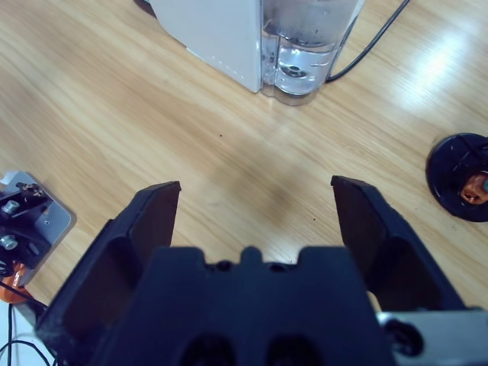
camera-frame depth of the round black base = 0.268 metres
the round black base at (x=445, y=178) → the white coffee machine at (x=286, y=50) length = 0.237 metres
